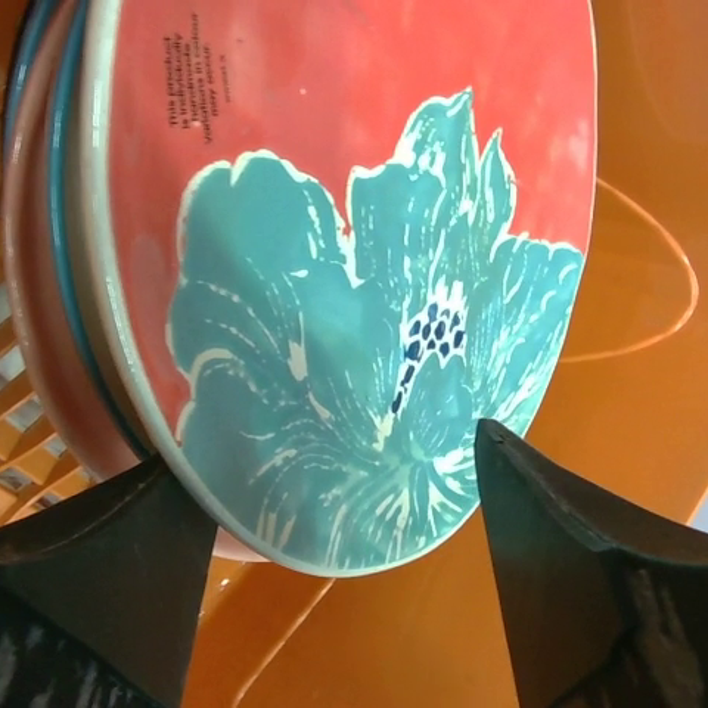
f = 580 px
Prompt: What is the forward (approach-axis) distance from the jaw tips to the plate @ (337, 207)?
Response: Something like 42 millimetres.

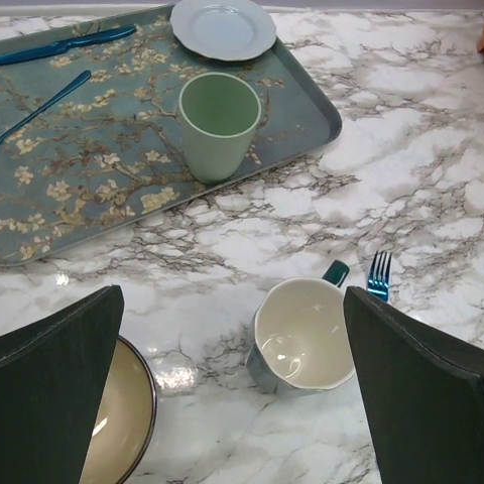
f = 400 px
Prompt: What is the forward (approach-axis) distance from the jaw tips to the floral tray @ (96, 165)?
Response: Something like 276 millimetres.

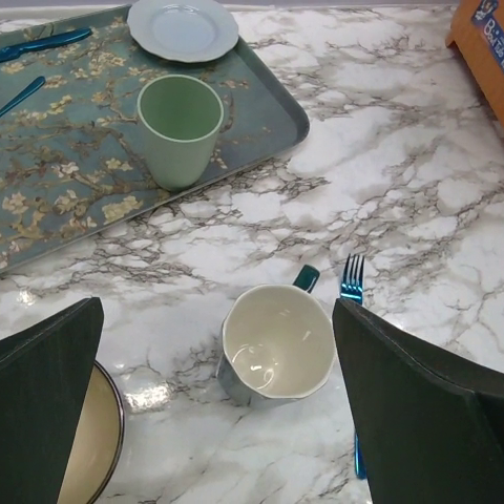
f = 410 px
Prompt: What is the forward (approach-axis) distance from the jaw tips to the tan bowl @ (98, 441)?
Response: Something like 14 millimetres.

